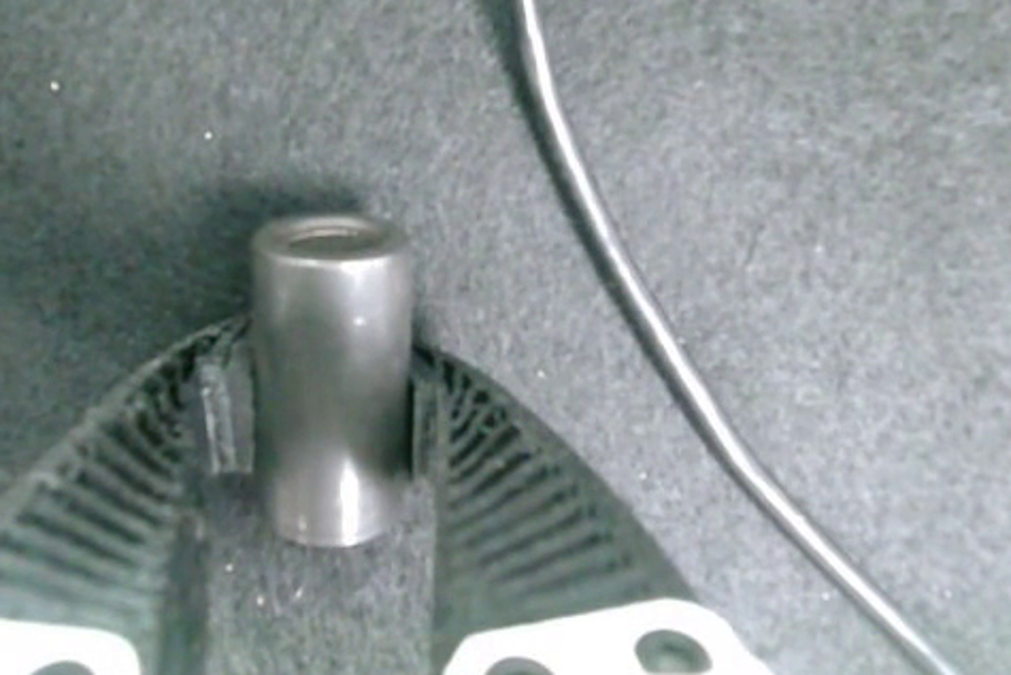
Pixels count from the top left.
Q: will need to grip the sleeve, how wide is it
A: 1.8 cm
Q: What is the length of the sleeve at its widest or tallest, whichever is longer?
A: 3.9 cm
